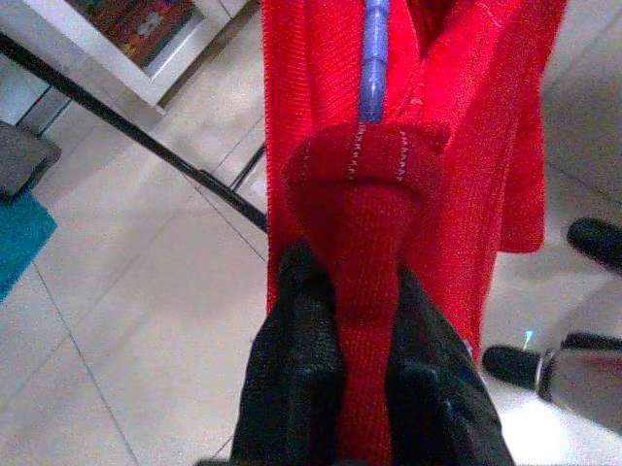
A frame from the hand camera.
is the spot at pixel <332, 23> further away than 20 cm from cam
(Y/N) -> N
